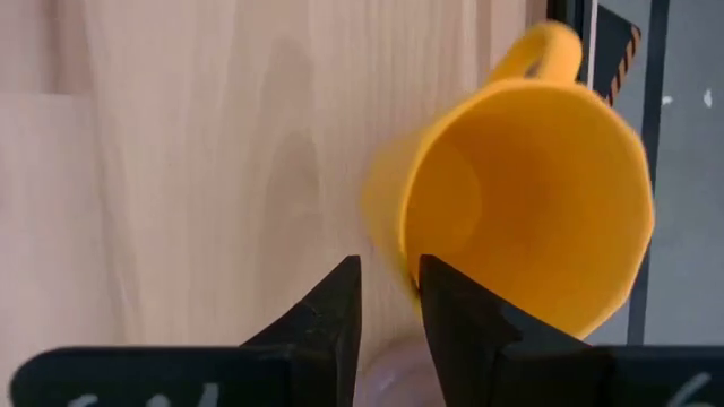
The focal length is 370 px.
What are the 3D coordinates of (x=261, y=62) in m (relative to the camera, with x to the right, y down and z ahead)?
(-0.050, -0.074, 0.189)

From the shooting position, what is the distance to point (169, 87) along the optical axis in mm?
183

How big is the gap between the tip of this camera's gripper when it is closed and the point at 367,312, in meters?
0.112

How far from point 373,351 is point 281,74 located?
0.163 meters

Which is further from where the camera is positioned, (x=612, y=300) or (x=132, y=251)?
(x=132, y=251)

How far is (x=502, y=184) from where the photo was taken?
177 mm

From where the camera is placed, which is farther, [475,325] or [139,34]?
[139,34]

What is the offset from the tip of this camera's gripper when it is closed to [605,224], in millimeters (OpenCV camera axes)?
(81, -12, 26)

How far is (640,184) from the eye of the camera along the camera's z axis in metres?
0.122

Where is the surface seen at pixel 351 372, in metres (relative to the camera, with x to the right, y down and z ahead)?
(-0.002, 0.037, 0.082)

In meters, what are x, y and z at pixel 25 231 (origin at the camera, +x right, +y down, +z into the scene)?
(-0.197, 0.015, 0.216)

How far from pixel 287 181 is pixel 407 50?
9.7 cm

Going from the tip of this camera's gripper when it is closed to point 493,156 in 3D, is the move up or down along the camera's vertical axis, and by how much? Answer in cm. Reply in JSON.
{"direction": "up", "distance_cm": 4.2}

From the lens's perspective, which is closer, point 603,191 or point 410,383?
point 603,191

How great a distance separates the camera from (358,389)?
0.692ft

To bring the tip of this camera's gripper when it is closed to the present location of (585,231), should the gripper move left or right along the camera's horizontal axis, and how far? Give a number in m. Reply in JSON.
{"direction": "right", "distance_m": 0.077}

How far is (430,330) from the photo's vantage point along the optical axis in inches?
3.71

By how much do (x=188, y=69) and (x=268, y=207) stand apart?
8.0 centimetres

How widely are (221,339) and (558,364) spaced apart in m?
0.191

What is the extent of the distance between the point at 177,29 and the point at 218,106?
0.041 meters

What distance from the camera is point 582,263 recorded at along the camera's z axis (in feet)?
0.461

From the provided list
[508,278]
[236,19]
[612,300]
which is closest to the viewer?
[612,300]

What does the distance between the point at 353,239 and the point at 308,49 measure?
0.104 m

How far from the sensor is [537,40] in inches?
5.52

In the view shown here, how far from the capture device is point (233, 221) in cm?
19.4

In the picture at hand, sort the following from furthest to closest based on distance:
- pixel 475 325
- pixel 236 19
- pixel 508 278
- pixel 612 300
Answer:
pixel 236 19
pixel 508 278
pixel 612 300
pixel 475 325

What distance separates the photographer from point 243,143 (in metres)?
0.191
